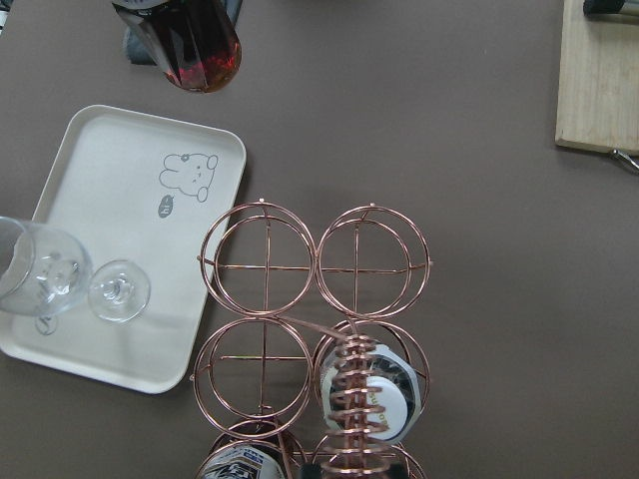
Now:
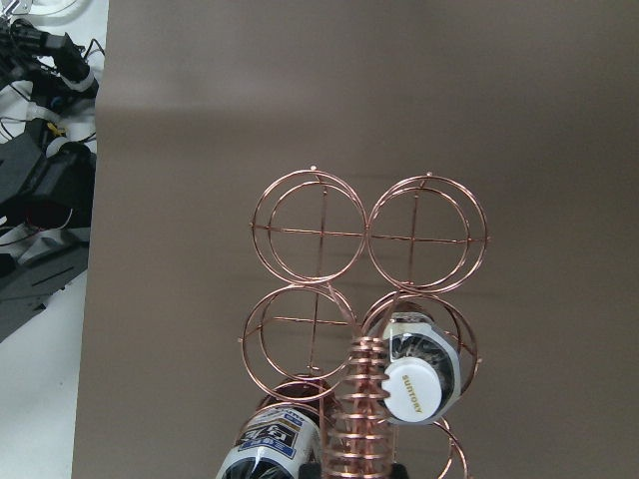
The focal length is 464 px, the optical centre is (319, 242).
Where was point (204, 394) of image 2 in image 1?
out of view
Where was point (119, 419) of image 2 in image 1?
out of view
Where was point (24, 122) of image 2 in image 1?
out of view
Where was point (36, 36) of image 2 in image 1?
out of view
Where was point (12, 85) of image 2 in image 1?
out of view
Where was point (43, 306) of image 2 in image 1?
out of view
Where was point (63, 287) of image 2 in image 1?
out of view
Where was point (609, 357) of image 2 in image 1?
out of view
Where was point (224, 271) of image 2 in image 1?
out of view
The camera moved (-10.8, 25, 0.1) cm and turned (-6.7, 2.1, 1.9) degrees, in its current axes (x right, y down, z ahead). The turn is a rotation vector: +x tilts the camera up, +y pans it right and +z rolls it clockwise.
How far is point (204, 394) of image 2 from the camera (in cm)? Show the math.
Same point in image 1: out of view, so can't triangulate
Depth ≈ 54.6 cm
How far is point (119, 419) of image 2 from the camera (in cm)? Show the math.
Same point in image 1: out of view, so can't triangulate
Depth ≈ 55.3 cm
